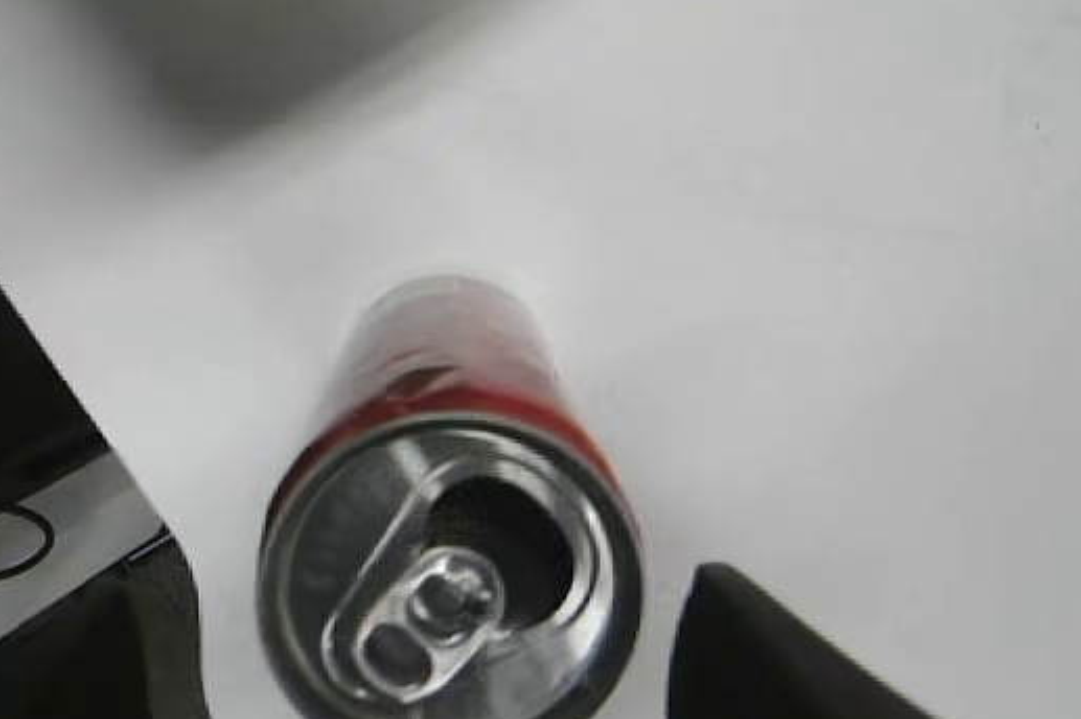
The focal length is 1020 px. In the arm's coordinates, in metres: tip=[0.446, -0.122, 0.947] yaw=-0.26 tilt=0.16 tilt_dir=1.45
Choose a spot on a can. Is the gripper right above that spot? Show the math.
Can: pixel (450, 563)
Where the gripper would land: (415, 586)
Gap right in the image: about 0.005 m
Gap up in the image: about 0.003 m
Image right, in the arm's axes = (cos(yaw), sin(yaw)) = (cos(-0.26), sin(-0.26)) = (0.966, -0.257)
Image up, in the arm's axes = (-sin(yaw), cos(yaw)) = (0.257, 0.966)
Move = gap right * image right + gap up * image up = 0.005 * (0.966, -0.257) + 0.003 * (0.257, 0.966) = (0.006, 0.002) m
Goal = tip + move = (0.446, -0.122) + (0.006, 0.002) = (0.452, -0.120) m
Length of the move = sqrt(0.006^2 + 0.002^2) = 0.006 m
Lined up (within 0.02 m)? 0.006 < 0.02, so yes
